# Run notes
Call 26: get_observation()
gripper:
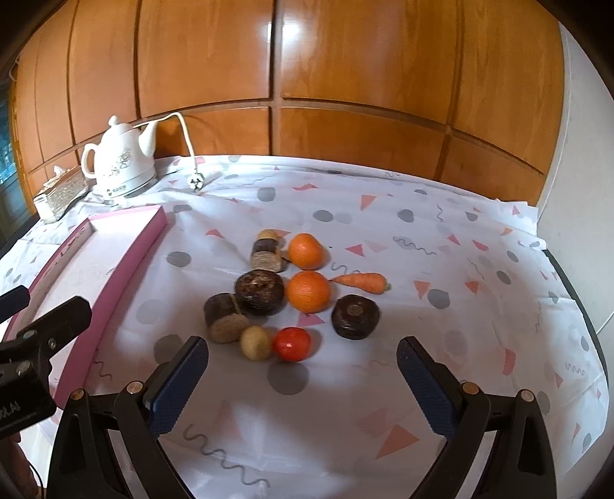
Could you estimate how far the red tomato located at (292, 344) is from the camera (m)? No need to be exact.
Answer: 0.16 meters.
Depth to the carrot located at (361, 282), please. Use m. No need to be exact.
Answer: 0.23 meters.
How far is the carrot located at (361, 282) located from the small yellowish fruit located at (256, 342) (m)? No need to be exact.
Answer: 0.12 meters.
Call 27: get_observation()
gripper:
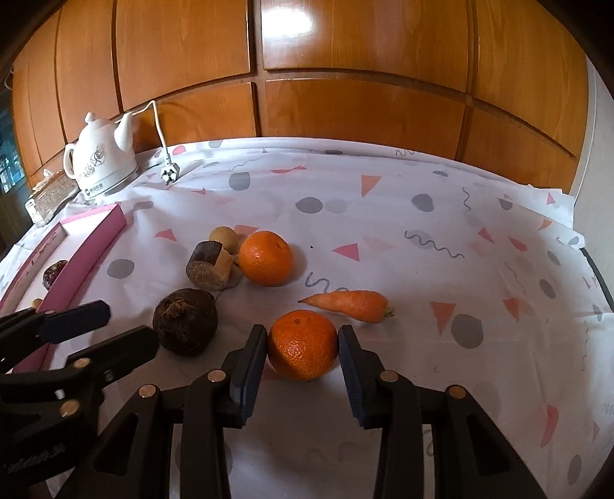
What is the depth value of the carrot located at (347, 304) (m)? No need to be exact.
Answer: 0.14 meters.
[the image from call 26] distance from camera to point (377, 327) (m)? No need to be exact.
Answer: 0.20 meters.
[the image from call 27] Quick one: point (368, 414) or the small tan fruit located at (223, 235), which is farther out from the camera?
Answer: The small tan fruit located at (223, 235).
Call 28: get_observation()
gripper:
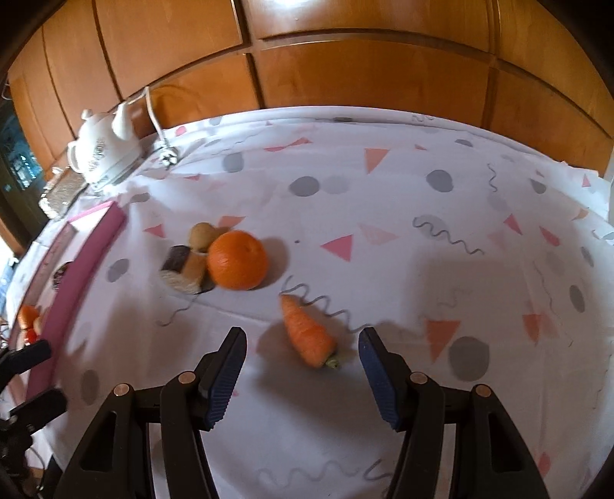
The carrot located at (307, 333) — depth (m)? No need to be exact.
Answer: 0.12 meters.
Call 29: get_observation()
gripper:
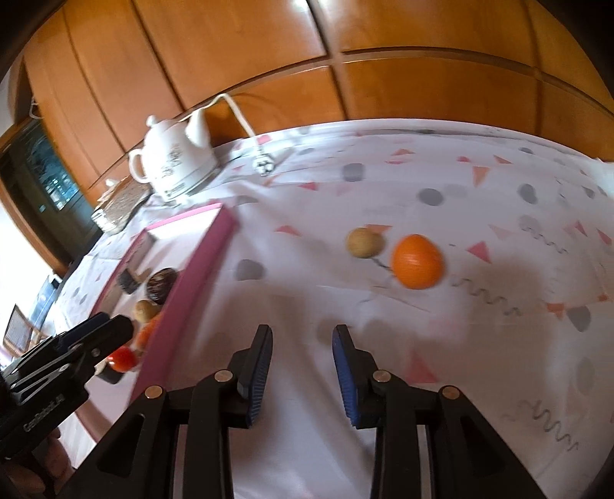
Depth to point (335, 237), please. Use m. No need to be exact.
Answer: 0.22 meters.
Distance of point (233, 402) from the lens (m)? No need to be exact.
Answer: 0.07 meters.
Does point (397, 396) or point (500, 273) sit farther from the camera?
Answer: Point (500, 273).
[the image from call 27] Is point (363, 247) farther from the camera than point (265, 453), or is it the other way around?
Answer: Point (363, 247).
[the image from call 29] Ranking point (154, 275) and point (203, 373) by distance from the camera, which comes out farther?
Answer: Point (154, 275).
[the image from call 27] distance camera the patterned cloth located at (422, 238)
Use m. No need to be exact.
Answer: 0.21 meters.
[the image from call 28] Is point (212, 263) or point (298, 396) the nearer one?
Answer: Point (298, 396).
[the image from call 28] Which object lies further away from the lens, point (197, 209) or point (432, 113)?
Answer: Point (432, 113).
